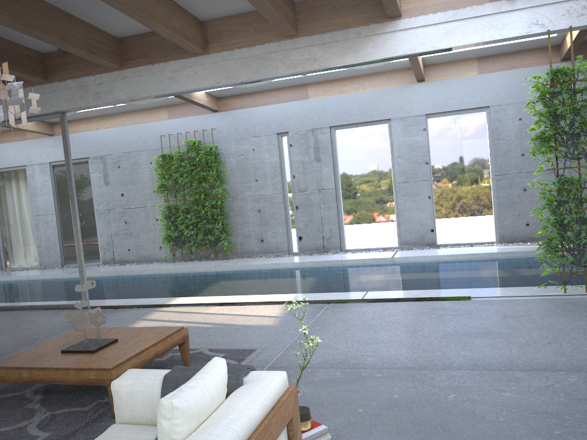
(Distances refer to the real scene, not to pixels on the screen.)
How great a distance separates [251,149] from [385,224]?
10.2ft

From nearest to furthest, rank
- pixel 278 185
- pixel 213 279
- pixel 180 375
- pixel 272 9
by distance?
pixel 180 375 → pixel 272 9 → pixel 213 279 → pixel 278 185

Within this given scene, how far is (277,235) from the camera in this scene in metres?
11.0

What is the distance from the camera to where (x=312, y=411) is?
3448 mm

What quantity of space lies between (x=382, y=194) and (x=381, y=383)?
688 cm

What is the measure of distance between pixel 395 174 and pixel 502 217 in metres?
2.07

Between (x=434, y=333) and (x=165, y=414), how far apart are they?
10.7ft

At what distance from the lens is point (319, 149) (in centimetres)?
1061

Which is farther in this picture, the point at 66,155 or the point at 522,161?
the point at 522,161

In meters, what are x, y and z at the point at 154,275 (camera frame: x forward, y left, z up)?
(10.56, 2.71, -1.08)

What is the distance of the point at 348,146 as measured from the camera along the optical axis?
1050 cm

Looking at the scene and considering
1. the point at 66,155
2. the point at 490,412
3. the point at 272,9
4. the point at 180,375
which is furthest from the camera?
the point at 66,155

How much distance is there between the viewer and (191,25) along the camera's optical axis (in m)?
6.23

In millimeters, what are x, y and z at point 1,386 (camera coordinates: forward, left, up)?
(4512, 2442, -1391)

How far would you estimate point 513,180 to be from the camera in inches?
378

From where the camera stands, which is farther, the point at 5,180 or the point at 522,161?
the point at 522,161

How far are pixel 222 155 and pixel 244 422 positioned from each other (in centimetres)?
934

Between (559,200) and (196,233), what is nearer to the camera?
(559,200)

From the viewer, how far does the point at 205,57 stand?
6.53 m

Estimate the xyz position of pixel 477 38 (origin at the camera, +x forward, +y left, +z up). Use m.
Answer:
(5.62, -1.92, 1.89)

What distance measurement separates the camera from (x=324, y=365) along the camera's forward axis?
428cm

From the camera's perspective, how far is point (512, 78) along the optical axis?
9.45m

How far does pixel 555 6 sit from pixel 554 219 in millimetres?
2124
